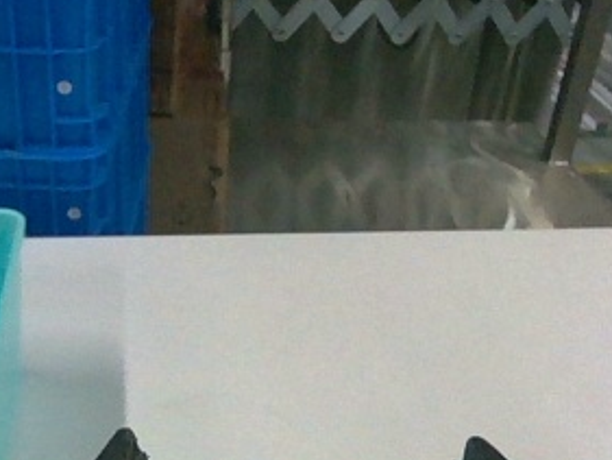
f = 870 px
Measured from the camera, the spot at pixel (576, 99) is 149.3 cm away.
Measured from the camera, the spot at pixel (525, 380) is 56.2 cm away.
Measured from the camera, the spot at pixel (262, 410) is 50.0 cm away.
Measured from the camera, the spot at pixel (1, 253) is 46.9 cm away.
